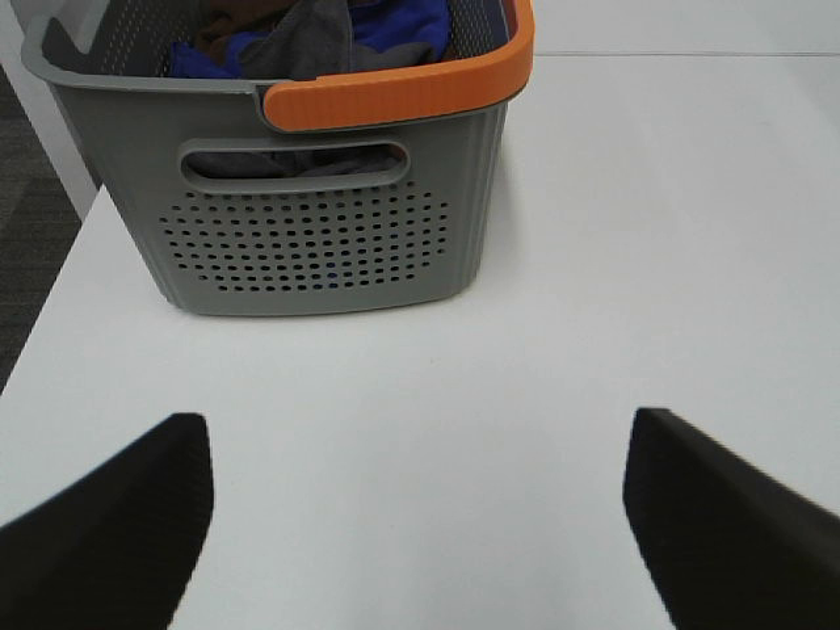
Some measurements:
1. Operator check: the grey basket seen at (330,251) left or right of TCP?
left
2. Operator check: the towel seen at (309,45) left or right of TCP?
left
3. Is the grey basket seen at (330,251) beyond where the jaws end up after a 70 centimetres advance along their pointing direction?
No.
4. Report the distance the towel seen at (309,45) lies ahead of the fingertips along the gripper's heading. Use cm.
38.0
